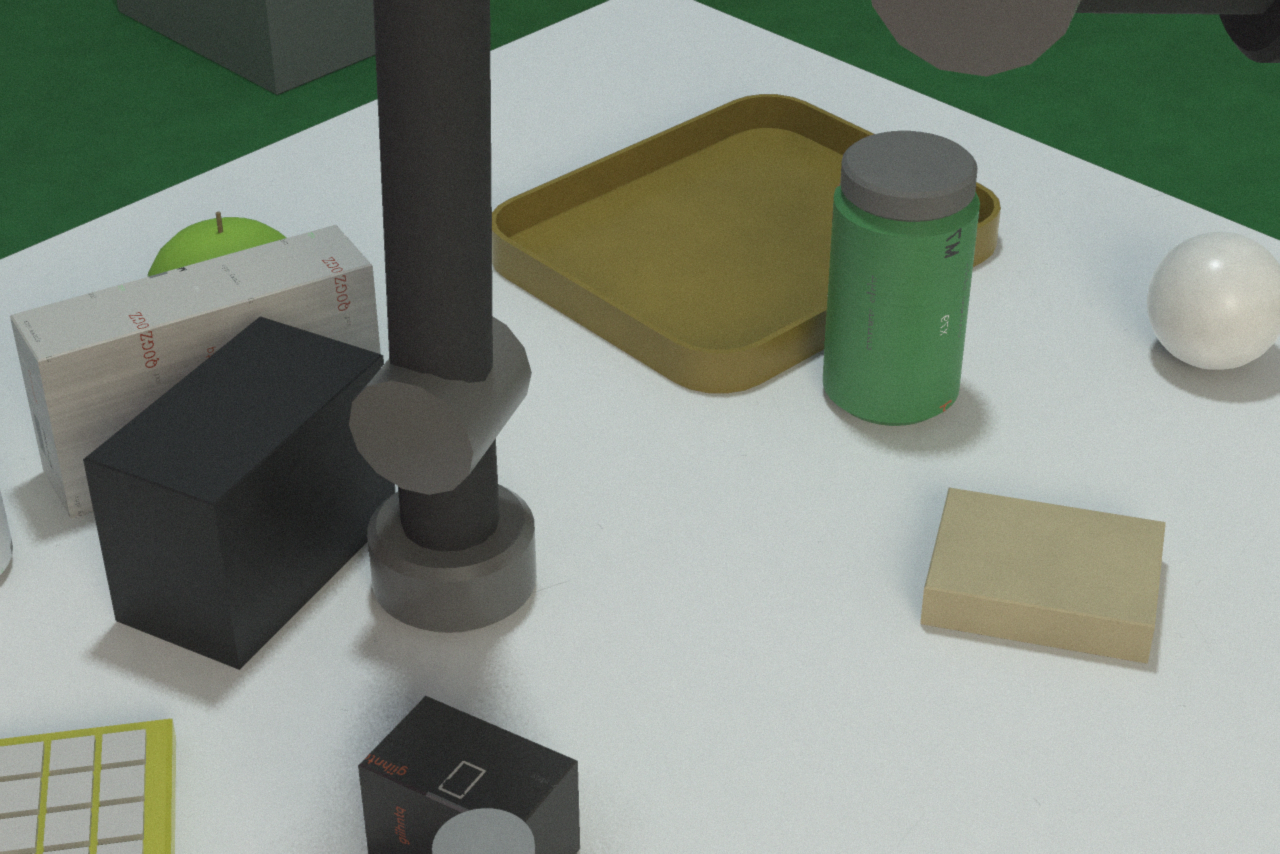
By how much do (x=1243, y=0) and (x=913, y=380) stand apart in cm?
44.0

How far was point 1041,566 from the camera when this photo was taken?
2.825 feet

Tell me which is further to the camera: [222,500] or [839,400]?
[839,400]

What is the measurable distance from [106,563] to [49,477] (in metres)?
0.110

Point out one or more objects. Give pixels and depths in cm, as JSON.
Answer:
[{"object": "ball", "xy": [1216, 300], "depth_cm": 97.0}, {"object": "box", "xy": [463, 776], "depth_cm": 72.8}]

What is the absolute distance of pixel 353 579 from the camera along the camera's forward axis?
0.887m

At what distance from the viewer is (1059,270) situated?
1.088 metres

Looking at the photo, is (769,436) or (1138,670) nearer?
(1138,670)

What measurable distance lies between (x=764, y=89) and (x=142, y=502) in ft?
1.873

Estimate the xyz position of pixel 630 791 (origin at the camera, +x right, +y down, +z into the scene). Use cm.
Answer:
(-0.4, 13.9, 78.7)

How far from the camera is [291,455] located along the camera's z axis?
830 mm

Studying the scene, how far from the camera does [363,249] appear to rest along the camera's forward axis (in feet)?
3.629

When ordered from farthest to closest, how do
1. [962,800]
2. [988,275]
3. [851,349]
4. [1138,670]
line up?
[988,275], [851,349], [1138,670], [962,800]

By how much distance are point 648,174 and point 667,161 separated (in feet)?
0.051

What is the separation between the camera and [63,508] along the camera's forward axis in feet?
3.042

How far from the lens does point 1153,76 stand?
8.935 feet

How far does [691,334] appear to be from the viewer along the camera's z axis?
1034 millimetres

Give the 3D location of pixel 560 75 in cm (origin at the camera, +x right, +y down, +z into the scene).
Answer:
(-4.9, -21.6, 127.1)
